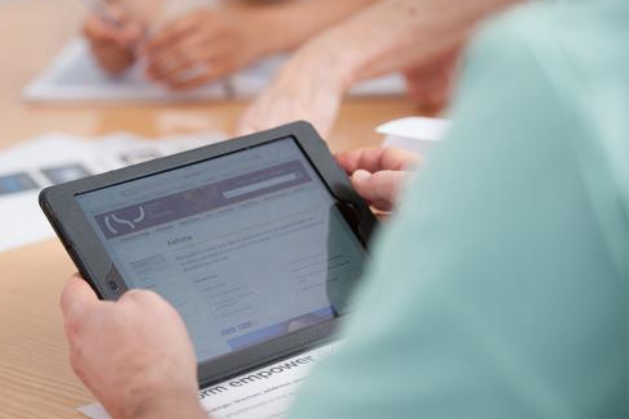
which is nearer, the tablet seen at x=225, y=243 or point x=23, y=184 The tablet seen at x=225, y=243, by the look of it.
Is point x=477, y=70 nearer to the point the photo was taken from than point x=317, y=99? Yes
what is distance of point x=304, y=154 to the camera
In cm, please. That's 124 centimetres.
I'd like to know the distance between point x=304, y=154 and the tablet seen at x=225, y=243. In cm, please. approx 11 centimetres
